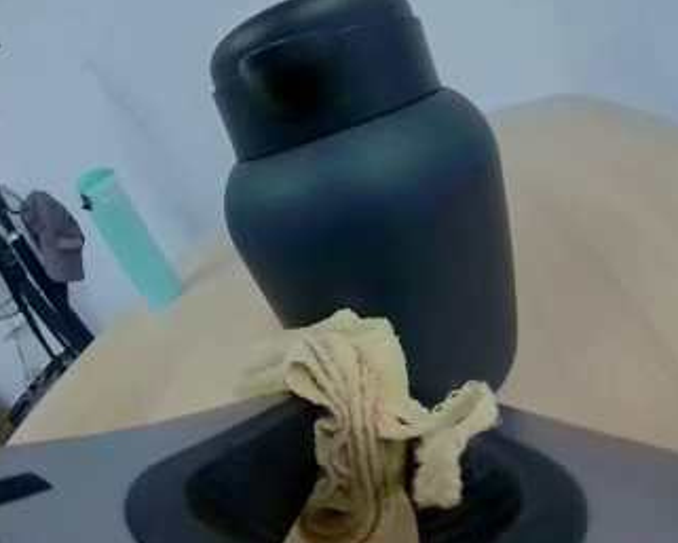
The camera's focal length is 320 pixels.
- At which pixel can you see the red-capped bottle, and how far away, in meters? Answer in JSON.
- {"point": null, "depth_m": null}
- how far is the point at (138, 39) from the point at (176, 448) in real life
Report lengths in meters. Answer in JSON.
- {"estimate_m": 1.424}
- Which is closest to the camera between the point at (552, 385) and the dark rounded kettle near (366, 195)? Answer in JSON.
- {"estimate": "dark rounded kettle near (366, 195)"}
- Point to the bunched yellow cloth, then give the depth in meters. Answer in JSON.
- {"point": [353, 415], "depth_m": 0.099}
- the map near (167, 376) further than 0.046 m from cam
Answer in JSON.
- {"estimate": null}
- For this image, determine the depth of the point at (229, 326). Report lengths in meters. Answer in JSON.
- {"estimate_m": 0.387}
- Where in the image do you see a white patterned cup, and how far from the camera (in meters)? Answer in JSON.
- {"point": null, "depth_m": null}
